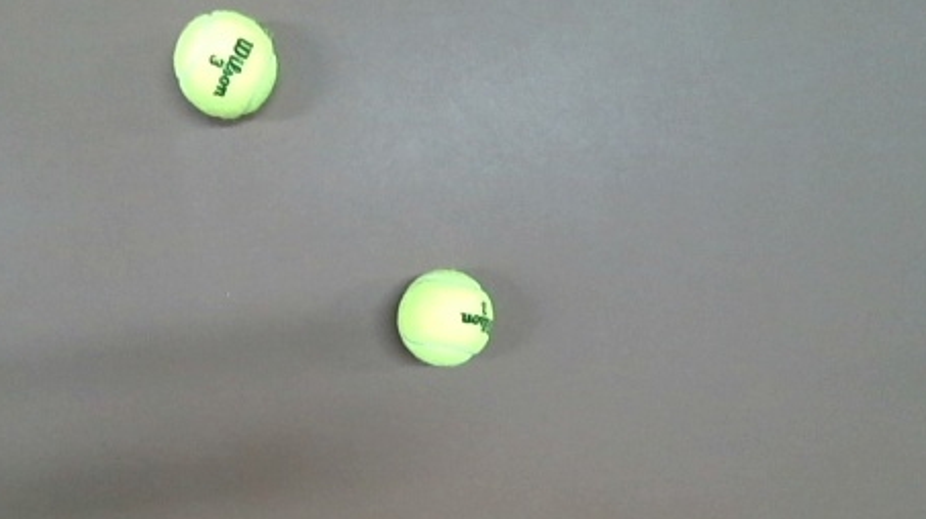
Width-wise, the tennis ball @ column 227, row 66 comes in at 66 millimeters.
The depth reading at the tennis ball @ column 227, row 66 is 509 millimeters.
